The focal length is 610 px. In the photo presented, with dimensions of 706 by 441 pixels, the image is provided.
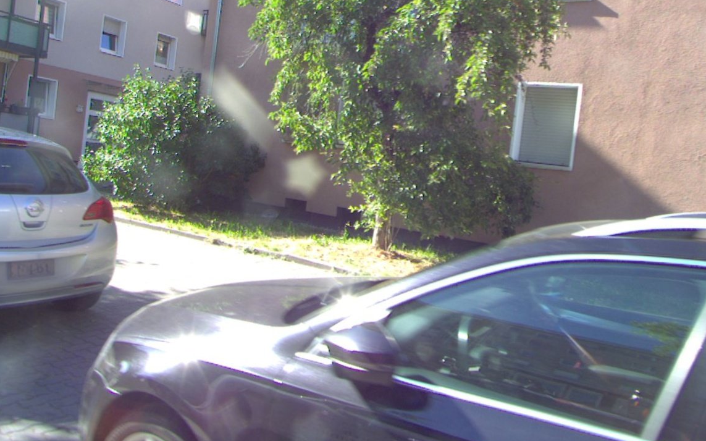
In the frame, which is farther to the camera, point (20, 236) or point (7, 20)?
point (7, 20)

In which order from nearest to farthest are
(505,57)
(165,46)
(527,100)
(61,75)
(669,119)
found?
(505,57), (669,119), (527,100), (61,75), (165,46)

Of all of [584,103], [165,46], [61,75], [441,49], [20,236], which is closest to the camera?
[20,236]

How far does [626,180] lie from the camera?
947cm

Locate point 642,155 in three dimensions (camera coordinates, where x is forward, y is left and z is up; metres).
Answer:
(9.33, -4.53, 0.97)

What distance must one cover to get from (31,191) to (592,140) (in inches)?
324

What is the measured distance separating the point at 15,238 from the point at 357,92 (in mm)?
5393

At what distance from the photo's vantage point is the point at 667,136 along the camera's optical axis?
9153 millimetres

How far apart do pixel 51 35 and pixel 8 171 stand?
21.4m

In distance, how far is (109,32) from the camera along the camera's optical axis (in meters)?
24.5

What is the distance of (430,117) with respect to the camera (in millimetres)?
8627

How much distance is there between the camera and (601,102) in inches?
380

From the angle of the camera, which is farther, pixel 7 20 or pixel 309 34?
pixel 7 20

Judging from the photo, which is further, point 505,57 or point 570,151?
point 570,151

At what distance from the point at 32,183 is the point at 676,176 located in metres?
8.59

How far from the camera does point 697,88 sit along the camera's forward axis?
29.2 ft

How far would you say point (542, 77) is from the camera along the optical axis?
33.4 feet

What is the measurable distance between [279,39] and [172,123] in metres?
4.20

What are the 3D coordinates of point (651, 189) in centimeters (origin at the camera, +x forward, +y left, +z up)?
(929, -464, 46)

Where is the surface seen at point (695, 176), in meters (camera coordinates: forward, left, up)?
(8.95, -5.15, 0.64)

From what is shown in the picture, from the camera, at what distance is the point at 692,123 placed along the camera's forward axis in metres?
8.96

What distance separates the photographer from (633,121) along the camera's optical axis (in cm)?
939

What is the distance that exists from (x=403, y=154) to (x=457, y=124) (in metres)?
0.98
